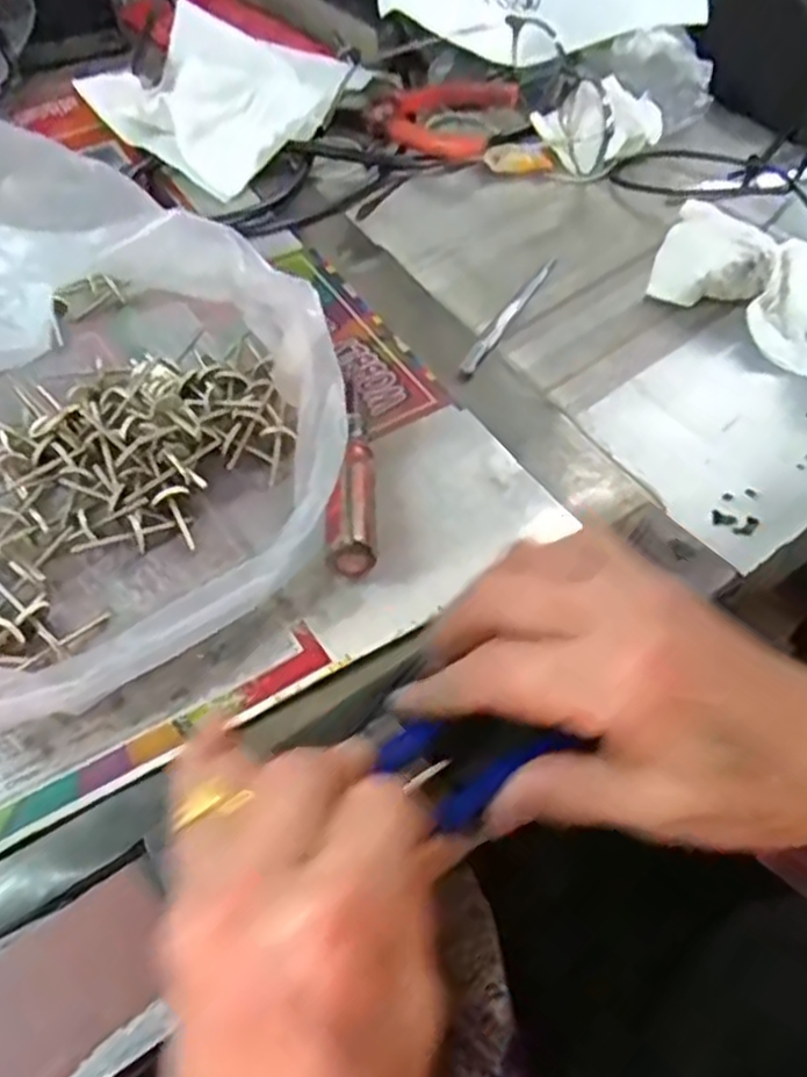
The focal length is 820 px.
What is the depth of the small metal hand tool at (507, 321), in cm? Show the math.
Edges: (552, 260), (460, 382)
Physical span parallel to the image plane ≈ 7.6 cm
Span in the image = √((552 - 460)² + (382 - 260)²) = 153 px
Depth = focal length · physical span / span in the image = 820 · 7.6 / 153 = 40.7 cm
